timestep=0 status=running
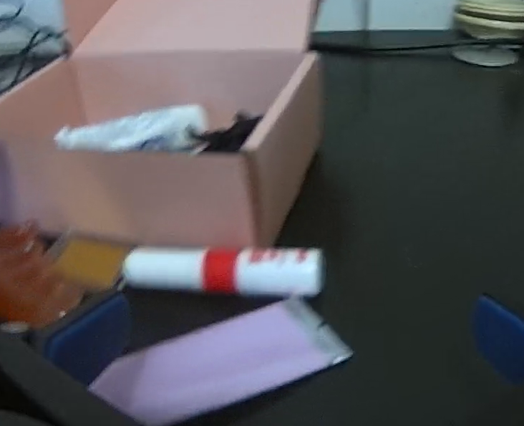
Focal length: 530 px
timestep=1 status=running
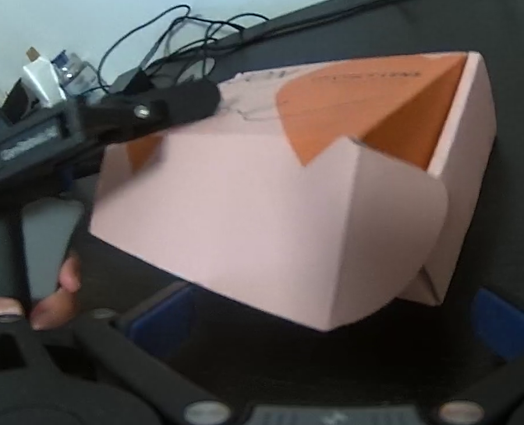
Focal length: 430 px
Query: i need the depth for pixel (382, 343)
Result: approximately 183 mm
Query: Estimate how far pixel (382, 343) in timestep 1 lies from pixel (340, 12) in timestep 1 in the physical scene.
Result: approximately 349 mm
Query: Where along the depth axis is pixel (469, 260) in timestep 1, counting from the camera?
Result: approximately 182 mm
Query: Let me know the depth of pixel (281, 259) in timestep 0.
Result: approximately 201 mm
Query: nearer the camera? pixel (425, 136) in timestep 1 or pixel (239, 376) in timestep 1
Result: pixel (425, 136) in timestep 1
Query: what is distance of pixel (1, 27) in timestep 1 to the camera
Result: approximately 699 mm
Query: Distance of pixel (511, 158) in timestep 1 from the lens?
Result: approximately 200 mm
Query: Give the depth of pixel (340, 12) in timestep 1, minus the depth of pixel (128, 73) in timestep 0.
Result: 85 mm
